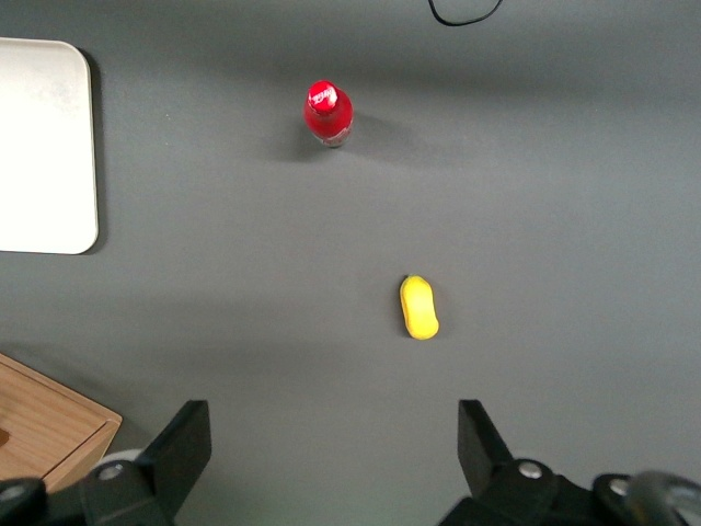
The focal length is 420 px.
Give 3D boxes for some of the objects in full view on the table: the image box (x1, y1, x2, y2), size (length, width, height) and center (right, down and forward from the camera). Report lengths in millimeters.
1. red bottle: [303, 80, 353, 148]; [44, 43, 184]; [-20, -149, 458] mm

